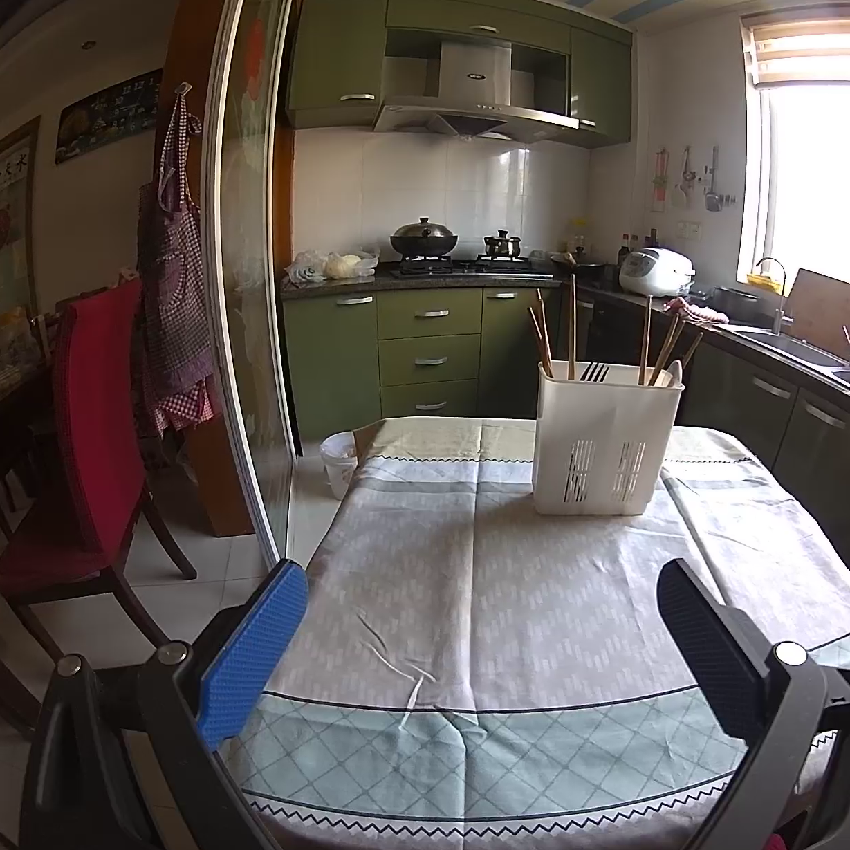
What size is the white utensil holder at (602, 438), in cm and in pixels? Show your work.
True span ≈ 16.5 cm
Edges: (602, 514), (612, 365)
Apparent span = √((612 - 602)² + (514 - 365)²) = 149 px
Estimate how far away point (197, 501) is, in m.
1.55
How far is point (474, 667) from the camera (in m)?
0.29
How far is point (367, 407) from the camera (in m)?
1.91
